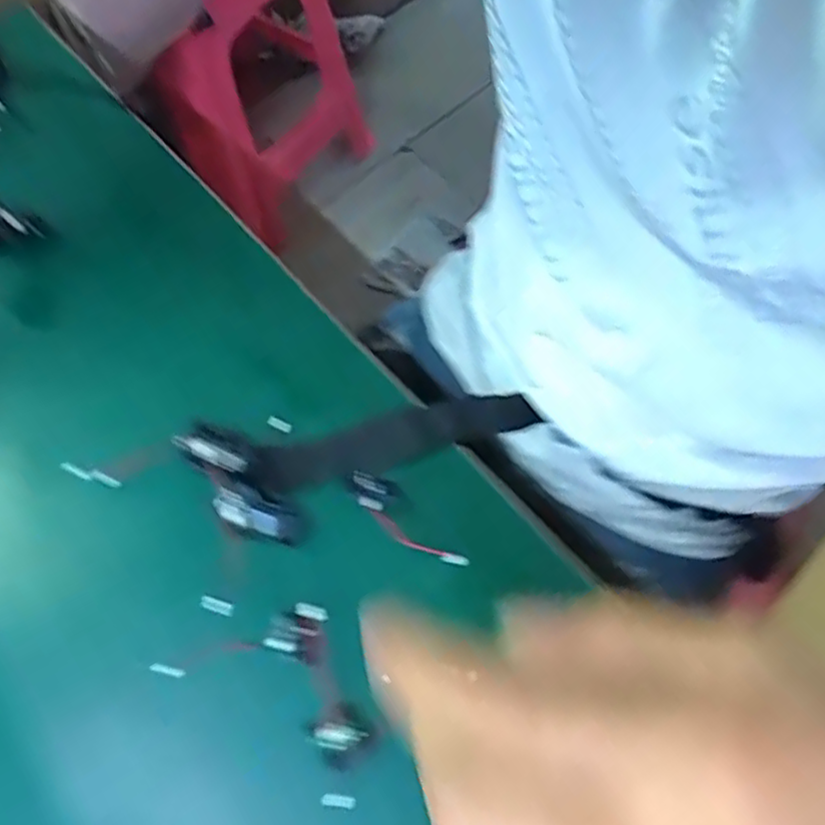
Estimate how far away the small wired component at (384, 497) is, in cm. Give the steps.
Endpoints: (355, 472), (446, 563)
Physical size ≈ 6.4 cm
Size in pixels = √((446 − 355)² + (563 − 472)²) = 129 px
Focal length ≈ 670 px
Distance = focal length × physical size / size in pixels = 670 × 6.4 / 129 = 33.2 cm
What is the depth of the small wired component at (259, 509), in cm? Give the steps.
Endpoints: (213, 498), (305, 534)
Physical size ≈ 4.9 cm
Size in pixels = √((305 − 213)² + (534 − 498)²) = 99 px
Distance = focal length × physical size / size in pixels = 670 × 4.9 / 99 = 33.2 cm
